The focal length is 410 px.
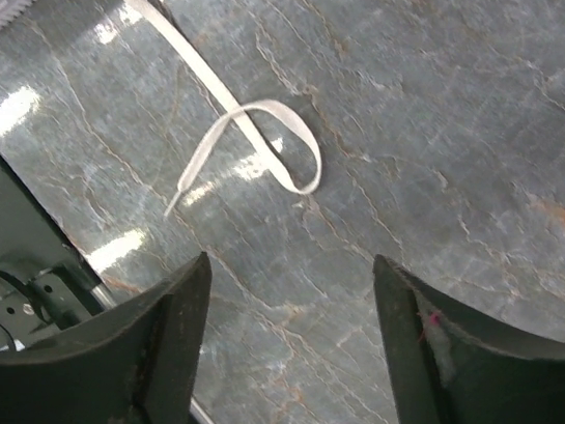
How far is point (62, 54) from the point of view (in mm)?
227

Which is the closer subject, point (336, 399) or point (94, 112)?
point (94, 112)

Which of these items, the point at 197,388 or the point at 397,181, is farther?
the point at 197,388

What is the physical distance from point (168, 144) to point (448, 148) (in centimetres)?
15.6

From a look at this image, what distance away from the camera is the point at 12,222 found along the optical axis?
0.273m

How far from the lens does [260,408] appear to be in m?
0.303

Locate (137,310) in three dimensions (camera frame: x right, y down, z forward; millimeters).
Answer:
(-34, 23, 97)

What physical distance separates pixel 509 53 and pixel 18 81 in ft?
0.873

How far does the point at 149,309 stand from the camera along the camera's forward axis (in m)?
0.097

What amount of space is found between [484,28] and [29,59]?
0.795ft

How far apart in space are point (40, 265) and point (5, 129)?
0.307 ft

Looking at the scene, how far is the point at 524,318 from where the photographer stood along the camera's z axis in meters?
0.241

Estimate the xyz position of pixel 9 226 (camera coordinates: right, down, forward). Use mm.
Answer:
(-182, 10, 274)

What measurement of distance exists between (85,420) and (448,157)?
20.1 cm

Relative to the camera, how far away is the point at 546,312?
0.777 feet

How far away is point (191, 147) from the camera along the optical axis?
0.234m

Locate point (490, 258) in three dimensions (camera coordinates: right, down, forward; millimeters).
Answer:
(121, 27, 230)

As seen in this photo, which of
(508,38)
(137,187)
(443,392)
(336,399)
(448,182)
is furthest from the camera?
(336,399)

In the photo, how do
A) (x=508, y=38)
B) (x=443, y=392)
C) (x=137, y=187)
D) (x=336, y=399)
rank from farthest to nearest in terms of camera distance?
(x=336, y=399) → (x=137, y=187) → (x=508, y=38) → (x=443, y=392)

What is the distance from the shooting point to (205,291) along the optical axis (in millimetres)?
144

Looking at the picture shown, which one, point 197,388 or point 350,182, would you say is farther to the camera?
point 197,388

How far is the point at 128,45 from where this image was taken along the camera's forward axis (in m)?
0.219

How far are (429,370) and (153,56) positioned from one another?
20.3 centimetres
